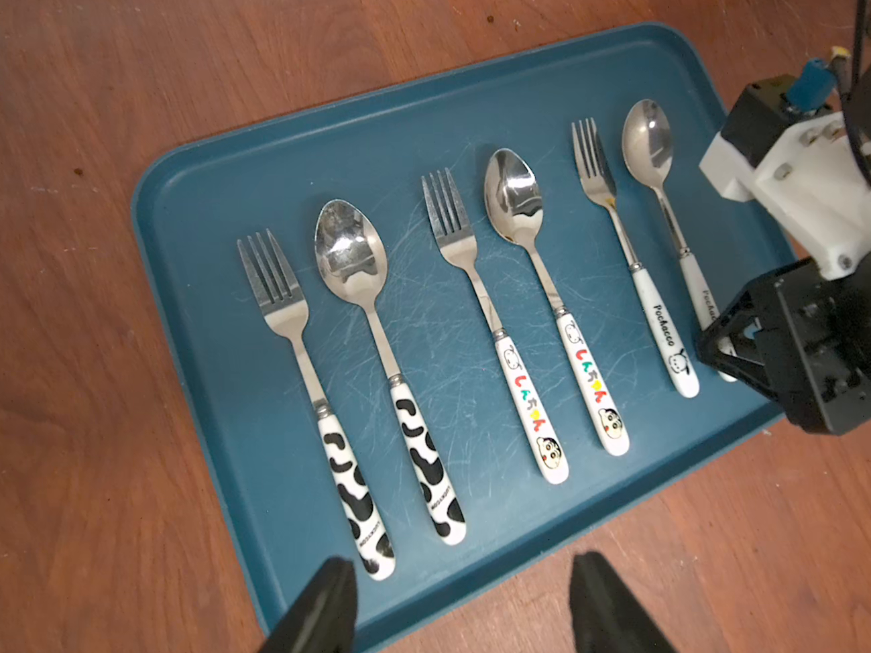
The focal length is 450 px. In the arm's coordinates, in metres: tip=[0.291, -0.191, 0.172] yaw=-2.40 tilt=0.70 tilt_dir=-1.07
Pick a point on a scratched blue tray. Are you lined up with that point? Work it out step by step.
Scratched blue tray: at (224, 192)
Going straight down, the gripper lands at: (416, 468)
Gap right in the image ≈ -0.110 m
Gap up in the image ≈ 0.141 m
Image right, in the arm's axes = (cos(yaw), sin(yaw)) = (cos(-2.40), sin(-2.40)) = (-0.737, -0.675)
Image up, in the arm's axes = (-sin(yaw), cos(yaw)) = (0.675, -0.737)
Move = gap right * image right + gap up * image up = -0.110 * (-0.737, -0.675) + 0.141 * (0.675, -0.737) = (0.176, -0.030) m
Target = tip + move = (0.291, -0.191) + (0.176, -0.030) = (0.467, -0.221) m
Length of the move = sqrt(0.176^2 + (-0.030)^2) = 0.179 m
Lined up (within 0.02 m)? 0.179 >= 0.02, so no
